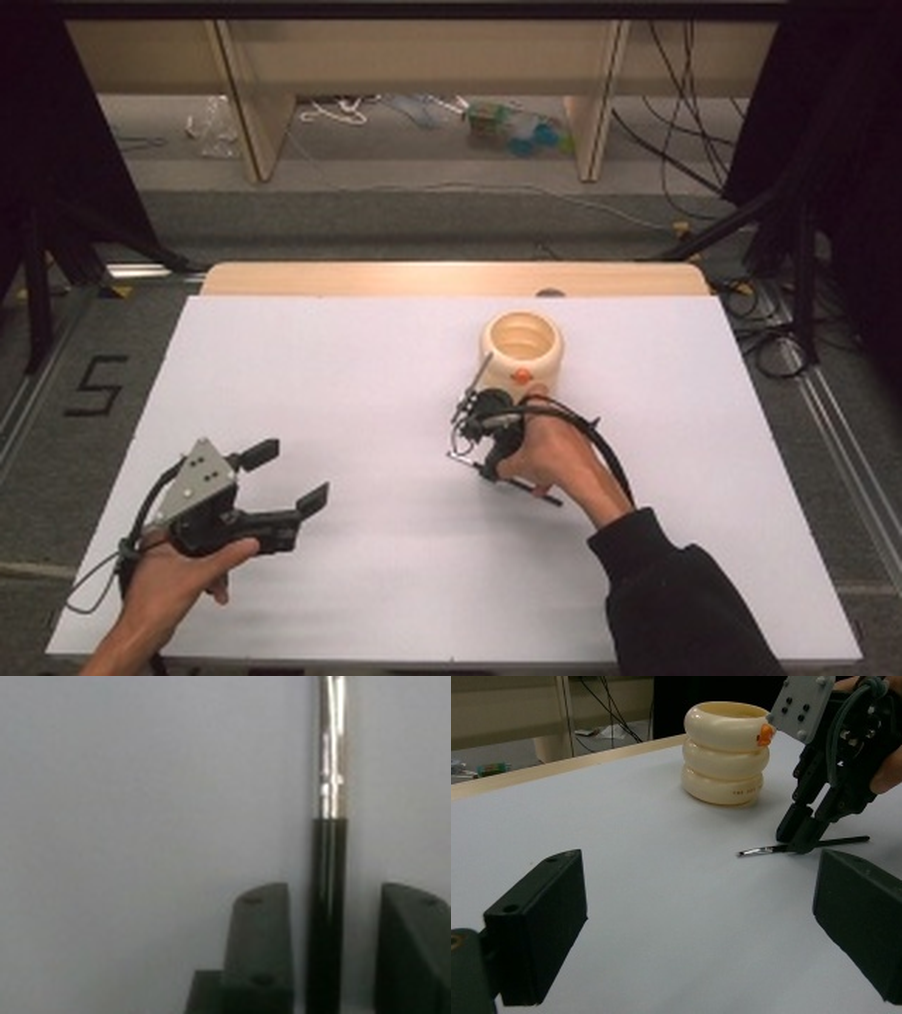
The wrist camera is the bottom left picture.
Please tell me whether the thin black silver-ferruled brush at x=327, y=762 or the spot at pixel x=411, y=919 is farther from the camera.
thin black silver-ferruled brush at x=327, y=762
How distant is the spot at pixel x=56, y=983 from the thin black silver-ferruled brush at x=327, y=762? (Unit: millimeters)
64
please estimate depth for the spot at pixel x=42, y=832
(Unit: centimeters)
11.8
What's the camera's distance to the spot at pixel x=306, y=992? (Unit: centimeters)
10.6
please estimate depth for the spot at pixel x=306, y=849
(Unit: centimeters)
11.4
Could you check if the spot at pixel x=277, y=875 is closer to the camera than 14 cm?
yes
